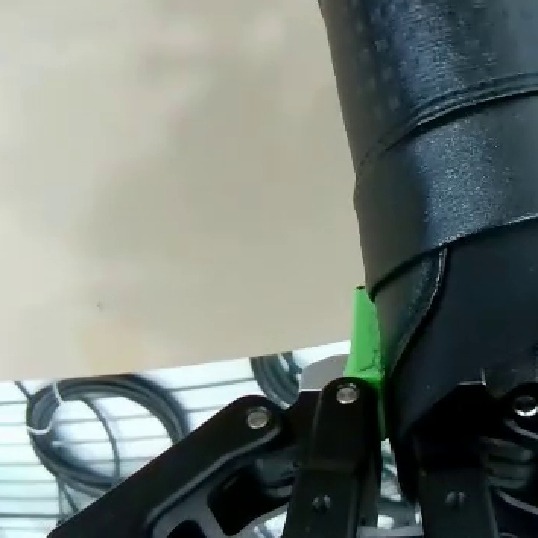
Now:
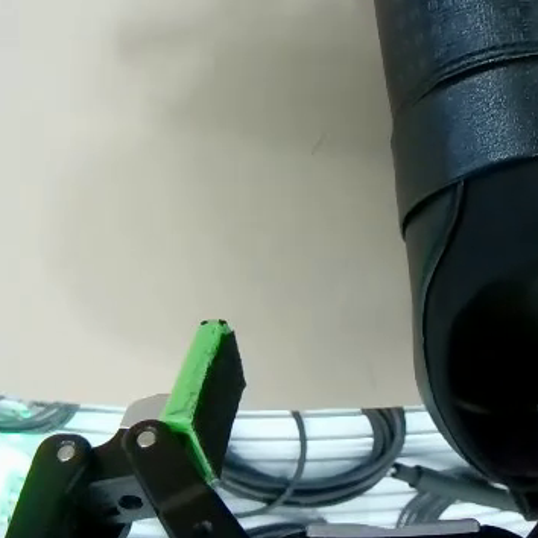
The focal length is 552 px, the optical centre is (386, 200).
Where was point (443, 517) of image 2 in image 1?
hidden
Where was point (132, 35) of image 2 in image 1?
out of view
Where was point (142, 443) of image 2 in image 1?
on the gripper
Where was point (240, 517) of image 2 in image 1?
hidden
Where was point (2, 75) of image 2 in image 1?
out of view
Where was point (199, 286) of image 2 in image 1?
out of view
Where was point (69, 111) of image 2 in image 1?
out of view
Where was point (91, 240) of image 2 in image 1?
out of view
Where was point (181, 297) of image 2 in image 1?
out of view
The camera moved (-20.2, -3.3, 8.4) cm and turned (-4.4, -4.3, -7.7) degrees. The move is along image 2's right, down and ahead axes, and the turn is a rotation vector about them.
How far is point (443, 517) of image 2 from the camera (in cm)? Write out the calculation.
In image 1: hidden, so can't triangulate
Depth ≈ 51.8 cm
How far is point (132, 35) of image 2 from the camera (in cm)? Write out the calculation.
In image 1: out of view, so can't triangulate
Depth ≈ 17.2 cm
